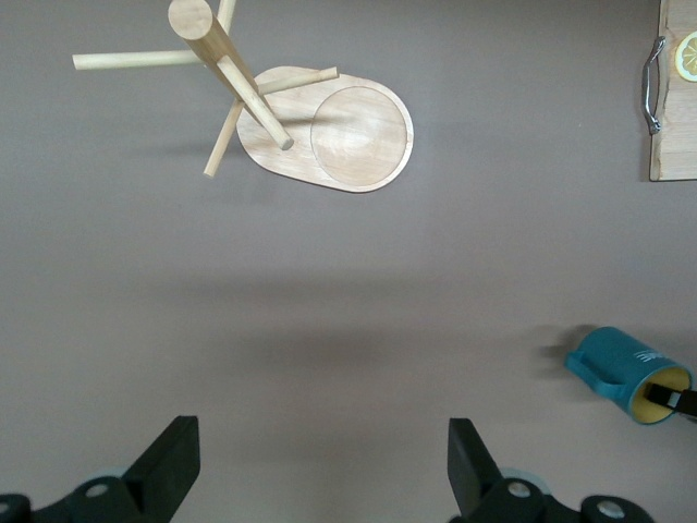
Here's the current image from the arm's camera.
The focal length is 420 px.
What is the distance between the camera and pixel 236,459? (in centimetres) 59.1 cm.
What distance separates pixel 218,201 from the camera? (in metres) 0.533 m.
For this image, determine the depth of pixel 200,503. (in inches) 23.6 in.
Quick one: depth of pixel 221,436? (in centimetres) 58.5 cm.
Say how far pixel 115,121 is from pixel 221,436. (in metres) 0.433 m.
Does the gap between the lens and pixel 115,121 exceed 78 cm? Nope.
